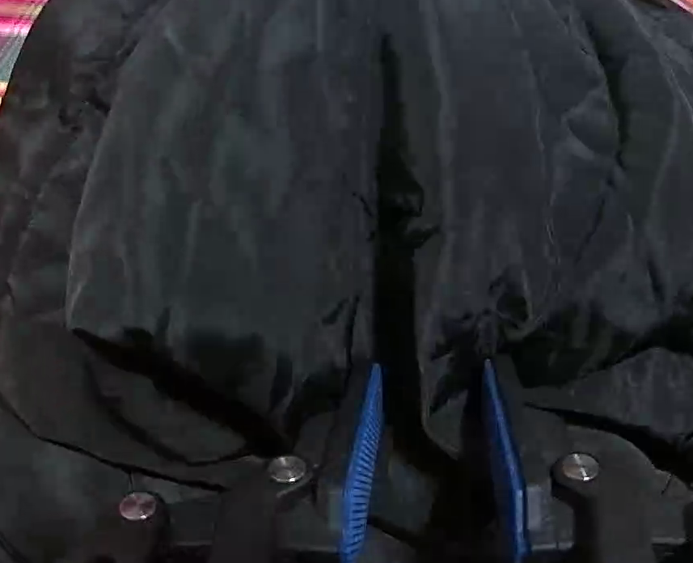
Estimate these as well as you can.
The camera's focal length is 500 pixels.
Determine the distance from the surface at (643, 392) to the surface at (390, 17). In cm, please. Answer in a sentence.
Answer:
The distance separating the surface at (643, 392) and the surface at (390, 17) is roughly 12.3 centimeters.
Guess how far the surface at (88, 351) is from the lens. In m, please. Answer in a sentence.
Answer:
The distance between the lens and the surface at (88, 351) is 0.100 meters.
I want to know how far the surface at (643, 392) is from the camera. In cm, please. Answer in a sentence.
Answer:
From the lens, the surface at (643, 392) is about 12.2 centimeters away.
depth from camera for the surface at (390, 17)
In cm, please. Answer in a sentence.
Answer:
In camera coordinates, the surface at (390, 17) has a depth of 10.6 centimeters.
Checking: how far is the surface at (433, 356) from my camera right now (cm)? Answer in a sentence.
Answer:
In camera coordinates, the surface at (433, 356) has a depth of 10.4 centimeters.
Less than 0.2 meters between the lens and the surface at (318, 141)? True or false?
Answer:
true
